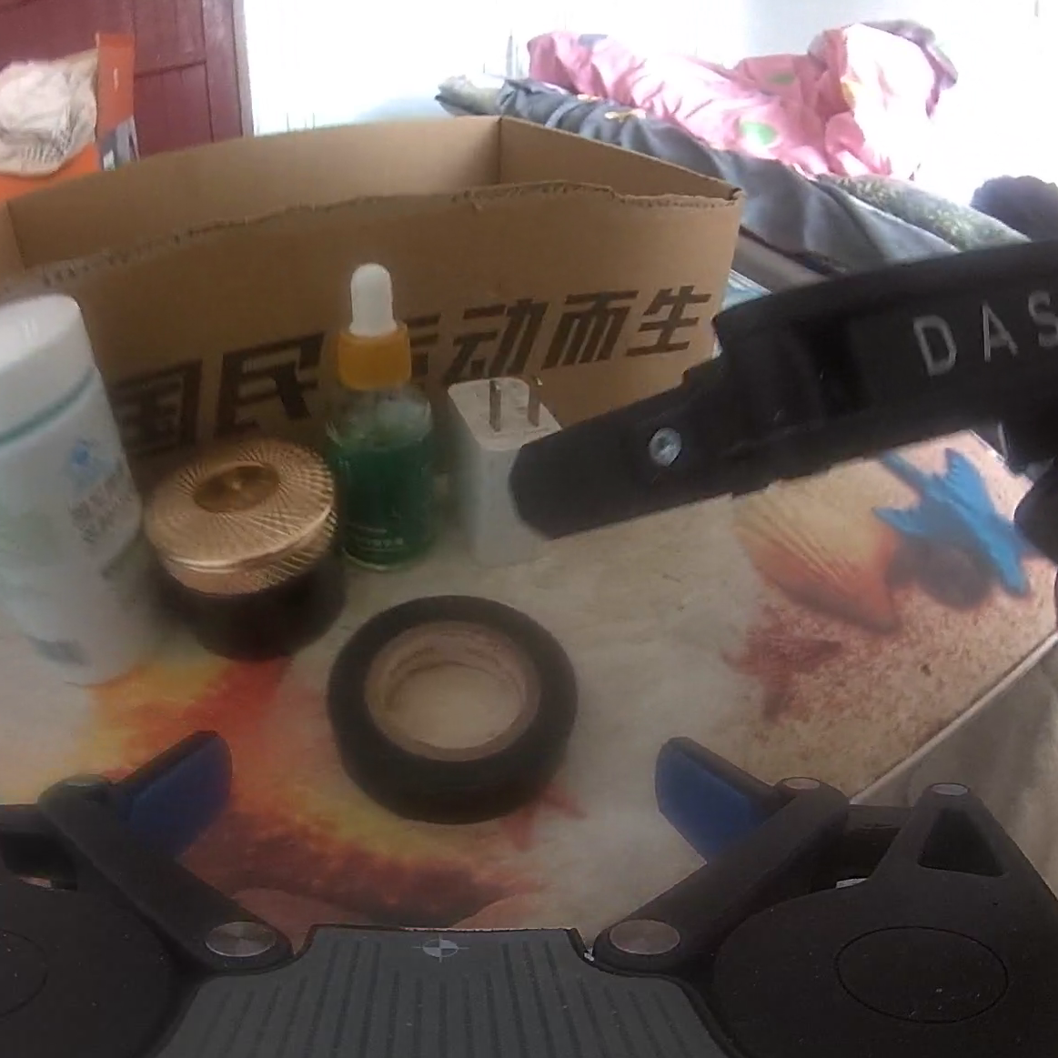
What's the gold-lidded black jar's width? 4.6 cm
Identify the one closer to the camera: the gold-lidded black jar or the pink blanket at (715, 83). The gold-lidded black jar
What's the z-distance of the black tape roll from the camera? 17.8 cm
What's the camera depth reading for the open cardboard box? 19.0 cm
Nearer to camera: the white bottle at (24, 456), or the green dropper bottle at (380, 456)? The white bottle
